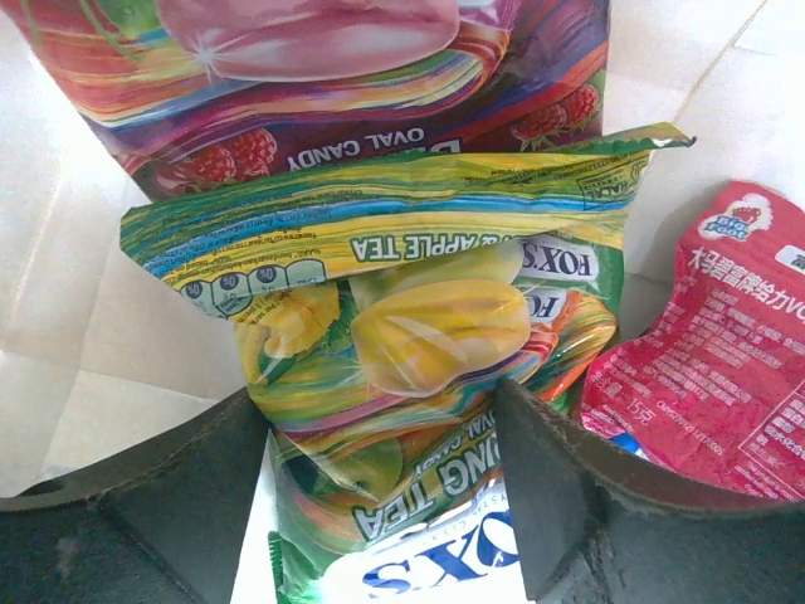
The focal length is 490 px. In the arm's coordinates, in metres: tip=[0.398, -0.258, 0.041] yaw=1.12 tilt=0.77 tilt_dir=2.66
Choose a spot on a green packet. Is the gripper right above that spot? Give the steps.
Green packet: at (414, 316)
Where the gripper would land: (381, 388)
Offset right in the image ≈ 0.008 m
Offset up in the image ≈ 0.025 m
Image right, in the arm's axes = (cos(yaw), sin(yaw)) = (cos(1.12), sin(1.12)) = (0.436, 0.900)
Image up, in the arm's axes = (-sin(yaw), cos(yaw)) = (-0.900, 0.436)
Move = offset right × image right + offset up × image up = 0.008 × (0.436, 0.900) + 0.025 × (-0.900, 0.436) = (-0.019, 0.018) m
Target = tip + move = (0.398, -0.258) + (-0.019, 0.018) = (0.379, -0.240) m
Distance to move = √((-0.019)² + 0.018²) = 0.026 m
Lined up (within 0.02 m)? 0.026 ≥ 0.02, so no
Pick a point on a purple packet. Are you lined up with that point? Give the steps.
Purple packet: at (352, 76)
Where the gripper would land: (381, 388)
Offset right in the image ≈ -0.004 m
Offset up in the image ≈ 0.073 m
Image right, in the arm's axes = (cos(yaw), sin(yaw)) = (cos(1.12), sin(1.12)) = (0.436, 0.900)
Image up, in the arm's axes = (-sin(yaw), cos(yaw)) = (-0.900, 0.436)
Move = offset right × image right + offset up × image up = -0.004 × (0.436, 0.900) + 0.073 × (-0.900, 0.436) = (-0.067, 0.028) m
Target = tip + move = (0.398, -0.258) + (-0.067, 0.028) = (0.331, -0.230) m
Distance to move = √((-0.067)² + 0.028²) = 0.073 m
Lined up (within 0.02 m)? 0.073 ≥ 0.02, so no
